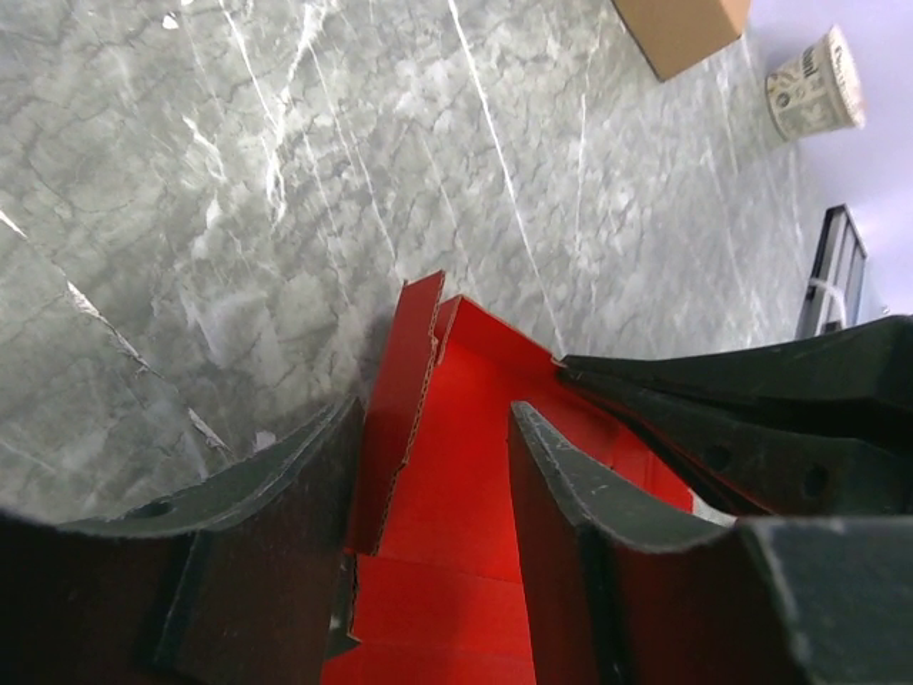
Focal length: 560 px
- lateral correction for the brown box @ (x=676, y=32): right
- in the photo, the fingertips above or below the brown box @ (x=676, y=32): below
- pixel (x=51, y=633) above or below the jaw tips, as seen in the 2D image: below
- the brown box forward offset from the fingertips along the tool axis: 0.278m
